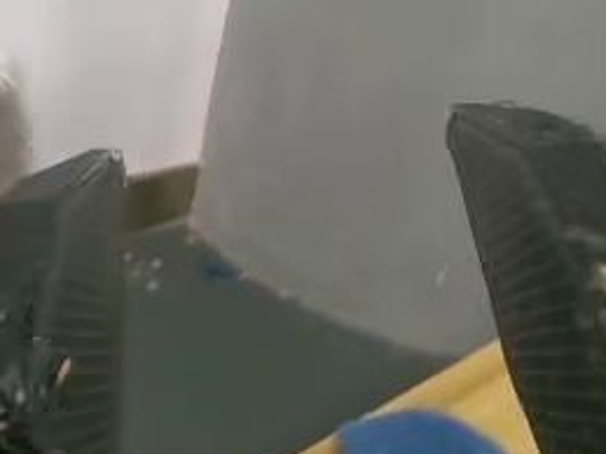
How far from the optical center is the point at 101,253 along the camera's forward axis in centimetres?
8.5

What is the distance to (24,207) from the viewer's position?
0.083m

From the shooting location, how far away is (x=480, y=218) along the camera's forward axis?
96 millimetres

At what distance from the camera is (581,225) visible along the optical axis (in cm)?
7.7

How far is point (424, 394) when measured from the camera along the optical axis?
0.357 m

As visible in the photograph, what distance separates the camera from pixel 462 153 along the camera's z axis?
0.337 feet
